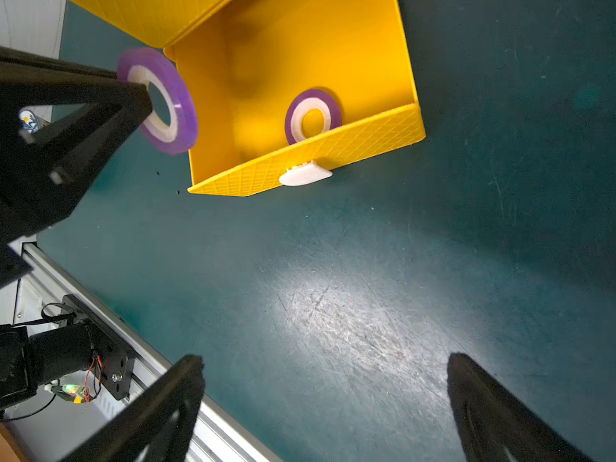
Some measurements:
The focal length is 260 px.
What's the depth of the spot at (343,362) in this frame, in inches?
8.8 in

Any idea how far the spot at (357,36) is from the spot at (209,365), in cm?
34.4 cm

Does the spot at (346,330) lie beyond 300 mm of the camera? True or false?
false

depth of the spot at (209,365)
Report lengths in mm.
296 mm

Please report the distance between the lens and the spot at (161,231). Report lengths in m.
0.340 m

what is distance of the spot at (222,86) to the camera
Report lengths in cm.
27.4 cm

